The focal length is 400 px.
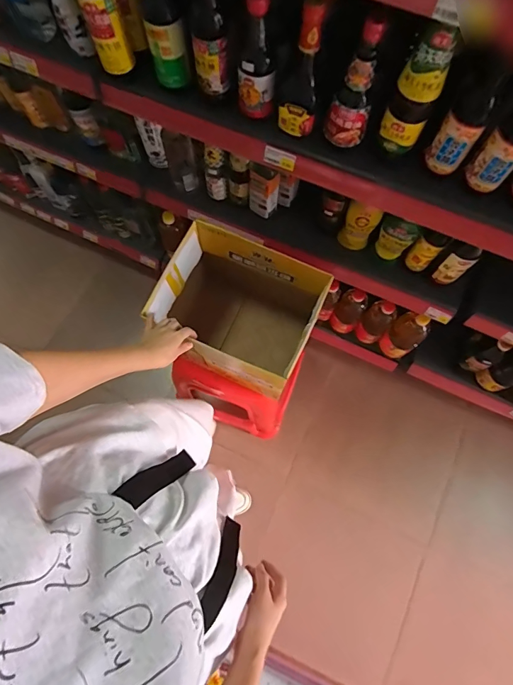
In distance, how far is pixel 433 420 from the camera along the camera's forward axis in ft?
4.284

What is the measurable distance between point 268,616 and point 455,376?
0.997 metres

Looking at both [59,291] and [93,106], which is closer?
[93,106]

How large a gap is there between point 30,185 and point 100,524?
4.563 feet

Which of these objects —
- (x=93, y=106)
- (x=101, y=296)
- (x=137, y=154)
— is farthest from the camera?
(x=101, y=296)

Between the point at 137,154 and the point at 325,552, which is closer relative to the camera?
the point at 137,154

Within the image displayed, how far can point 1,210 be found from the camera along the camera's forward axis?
5.059 feet

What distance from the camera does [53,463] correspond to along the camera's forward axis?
44.2 cm

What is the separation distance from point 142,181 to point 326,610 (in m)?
1.368

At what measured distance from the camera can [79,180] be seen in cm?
115.1

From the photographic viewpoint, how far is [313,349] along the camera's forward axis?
146.6 centimetres

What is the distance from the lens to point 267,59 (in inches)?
24.80

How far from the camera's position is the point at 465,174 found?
2.230 feet

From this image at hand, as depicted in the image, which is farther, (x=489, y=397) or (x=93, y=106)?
(x=489, y=397)

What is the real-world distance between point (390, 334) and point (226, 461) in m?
0.669

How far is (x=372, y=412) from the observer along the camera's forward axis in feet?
4.523

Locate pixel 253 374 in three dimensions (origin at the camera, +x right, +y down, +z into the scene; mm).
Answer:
(-7, 66, 817)

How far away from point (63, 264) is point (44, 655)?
1.553 meters

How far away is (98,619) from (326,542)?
3.713 feet

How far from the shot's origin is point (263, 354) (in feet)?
3.101

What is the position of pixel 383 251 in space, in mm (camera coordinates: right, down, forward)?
(312, -223, 976)

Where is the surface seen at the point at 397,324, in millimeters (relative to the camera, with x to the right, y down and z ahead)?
(413, -53, 1170)

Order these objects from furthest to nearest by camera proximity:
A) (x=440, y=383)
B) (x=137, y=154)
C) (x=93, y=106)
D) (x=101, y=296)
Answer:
(x=101, y=296), (x=440, y=383), (x=137, y=154), (x=93, y=106)
